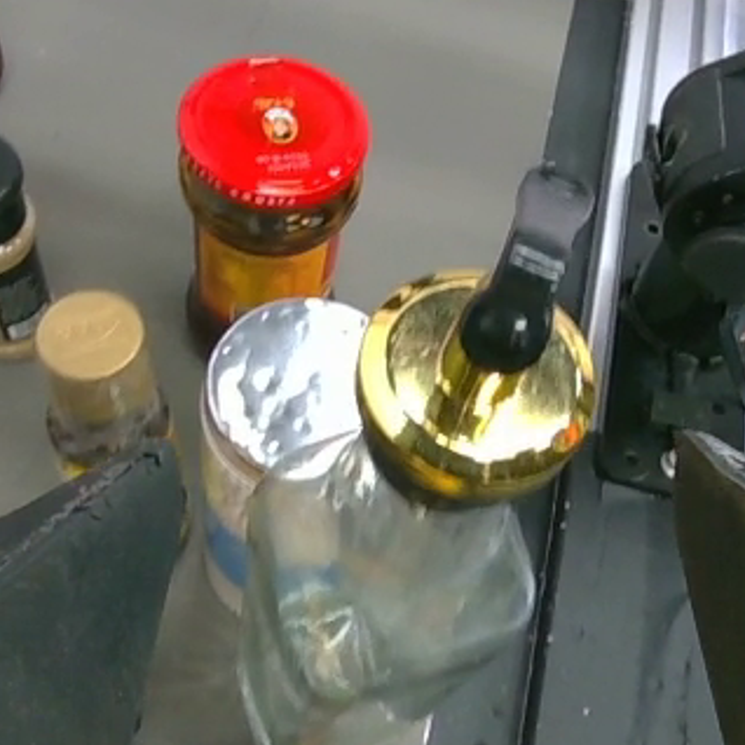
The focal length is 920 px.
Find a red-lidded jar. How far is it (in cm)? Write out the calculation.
Position in the image: (272, 130)
Edge pixels: (186, 201), (357, 201)
Span in the image = 357 - 186 = 171 px
Real span ≈ 6.0 cm
Distance = focal length · real span / span in the image = 920 · 6.0 / 171 = 32.3 cm
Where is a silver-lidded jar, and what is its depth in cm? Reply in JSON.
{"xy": [277, 387], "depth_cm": 24.7}
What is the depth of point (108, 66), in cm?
49.5
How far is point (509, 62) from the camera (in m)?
0.56
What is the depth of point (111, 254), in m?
0.43
